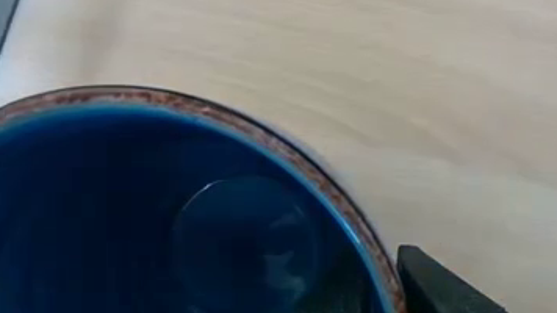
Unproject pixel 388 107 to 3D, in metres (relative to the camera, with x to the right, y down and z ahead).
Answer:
(0.041, -0.018, 0.183)

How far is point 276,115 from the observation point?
192mm

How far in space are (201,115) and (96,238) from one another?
0.226 ft

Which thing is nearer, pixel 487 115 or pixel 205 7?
pixel 487 115

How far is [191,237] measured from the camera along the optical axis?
149 mm

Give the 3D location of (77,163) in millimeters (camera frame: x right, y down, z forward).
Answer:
(-44, 2, 119)

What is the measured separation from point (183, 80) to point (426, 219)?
10.7 centimetres

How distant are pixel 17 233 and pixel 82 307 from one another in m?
0.026

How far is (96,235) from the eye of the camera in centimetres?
13.2

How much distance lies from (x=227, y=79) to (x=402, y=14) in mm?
71

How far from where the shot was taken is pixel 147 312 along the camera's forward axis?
5.58 inches

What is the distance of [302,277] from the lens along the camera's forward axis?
0.463 feet

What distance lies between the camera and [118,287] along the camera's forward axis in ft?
0.451

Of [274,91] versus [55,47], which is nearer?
[274,91]

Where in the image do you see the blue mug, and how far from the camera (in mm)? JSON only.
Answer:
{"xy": [113, 282], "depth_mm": 137}

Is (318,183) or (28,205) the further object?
(28,205)

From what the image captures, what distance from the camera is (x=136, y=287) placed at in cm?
14.2

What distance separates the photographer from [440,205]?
0.172 meters
